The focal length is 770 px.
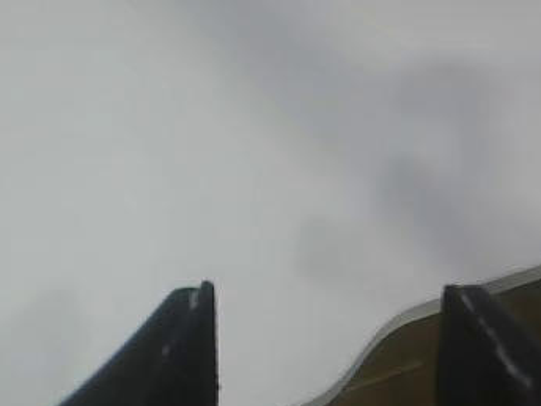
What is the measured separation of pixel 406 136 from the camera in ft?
1.579

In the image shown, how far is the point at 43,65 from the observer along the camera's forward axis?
0.516m

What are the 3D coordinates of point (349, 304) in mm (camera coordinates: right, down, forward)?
(43, 54, 419)

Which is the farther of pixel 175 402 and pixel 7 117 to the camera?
pixel 7 117

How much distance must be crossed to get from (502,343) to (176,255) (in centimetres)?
34.1

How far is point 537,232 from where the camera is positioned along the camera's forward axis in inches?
17.41

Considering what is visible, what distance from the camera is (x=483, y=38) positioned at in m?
0.526

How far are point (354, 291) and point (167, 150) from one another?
0.479 feet

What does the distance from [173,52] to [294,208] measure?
0.149 meters

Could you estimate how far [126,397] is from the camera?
0.309ft

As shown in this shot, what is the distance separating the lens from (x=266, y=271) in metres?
0.430

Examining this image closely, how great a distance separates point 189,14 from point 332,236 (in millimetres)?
205

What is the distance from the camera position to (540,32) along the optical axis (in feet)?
1.736

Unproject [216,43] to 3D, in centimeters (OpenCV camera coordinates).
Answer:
(-3.7, -11.0, 52.7)

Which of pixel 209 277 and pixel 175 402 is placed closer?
pixel 175 402

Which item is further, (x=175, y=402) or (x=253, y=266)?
(x=253, y=266)

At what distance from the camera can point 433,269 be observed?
1.408 feet

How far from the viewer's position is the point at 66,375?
40.1 centimetres

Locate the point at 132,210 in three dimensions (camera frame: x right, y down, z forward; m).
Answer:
(-0.079, 0.004, 0.454)

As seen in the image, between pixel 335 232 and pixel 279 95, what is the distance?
10.9 centimetres

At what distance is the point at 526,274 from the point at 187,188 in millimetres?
201
